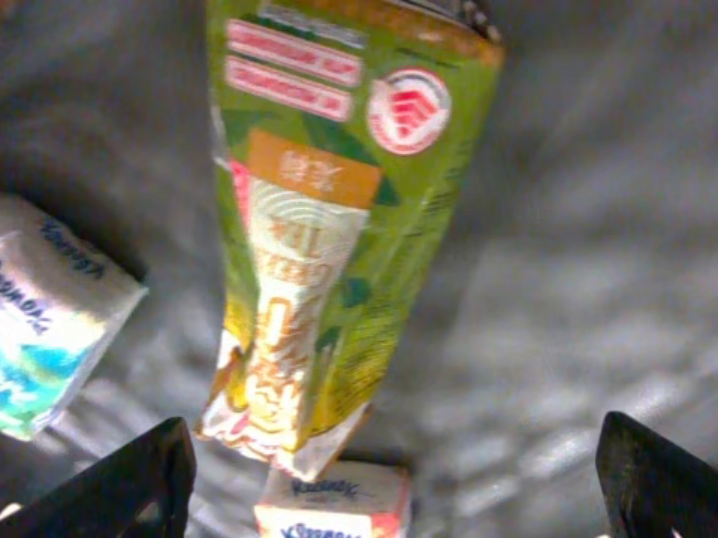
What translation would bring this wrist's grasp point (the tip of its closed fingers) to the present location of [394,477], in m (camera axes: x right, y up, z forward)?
(0.006, -0.045, 0.088)

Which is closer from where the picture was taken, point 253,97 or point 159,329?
point 253,97

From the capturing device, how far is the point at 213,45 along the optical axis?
0.299 feet

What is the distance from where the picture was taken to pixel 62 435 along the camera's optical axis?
0.22 m

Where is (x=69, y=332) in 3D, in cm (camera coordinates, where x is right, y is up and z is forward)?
(-8.5, -1.9, 14.9)

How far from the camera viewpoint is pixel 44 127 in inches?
5.77

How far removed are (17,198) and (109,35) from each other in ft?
0.20

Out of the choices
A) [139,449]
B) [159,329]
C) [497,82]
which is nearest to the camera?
[139,449]

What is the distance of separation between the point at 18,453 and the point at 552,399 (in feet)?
0.74

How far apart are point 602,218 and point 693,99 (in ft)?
0.12

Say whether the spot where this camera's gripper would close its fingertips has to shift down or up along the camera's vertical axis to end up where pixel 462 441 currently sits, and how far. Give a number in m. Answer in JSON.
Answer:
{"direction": "down", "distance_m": 0.030}

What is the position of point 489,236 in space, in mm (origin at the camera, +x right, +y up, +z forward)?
(38, 9, 138)

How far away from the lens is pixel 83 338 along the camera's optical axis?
0.15 m

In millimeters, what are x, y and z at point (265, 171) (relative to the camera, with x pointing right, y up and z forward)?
(-17, 18, 92)

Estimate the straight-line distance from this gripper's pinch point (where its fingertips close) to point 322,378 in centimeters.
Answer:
3.7

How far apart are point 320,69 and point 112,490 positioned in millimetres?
73

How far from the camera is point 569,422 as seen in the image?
0.16 m

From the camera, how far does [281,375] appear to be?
0.370ft

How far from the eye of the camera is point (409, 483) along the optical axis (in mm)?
185

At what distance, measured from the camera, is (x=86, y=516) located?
0.07 meters

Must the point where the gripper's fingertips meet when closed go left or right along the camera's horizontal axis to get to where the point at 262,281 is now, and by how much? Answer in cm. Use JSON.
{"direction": "left", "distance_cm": 2.7}

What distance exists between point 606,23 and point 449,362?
0.352 ft

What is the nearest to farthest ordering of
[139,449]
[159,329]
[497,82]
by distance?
1. [139,449]
2. [497,82]
3. [159,329]

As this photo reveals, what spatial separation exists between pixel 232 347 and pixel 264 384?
0.05 metres

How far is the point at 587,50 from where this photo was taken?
11.0 centimetres

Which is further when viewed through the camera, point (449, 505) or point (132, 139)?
point (449, 505)

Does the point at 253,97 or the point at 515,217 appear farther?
the point at 515,217
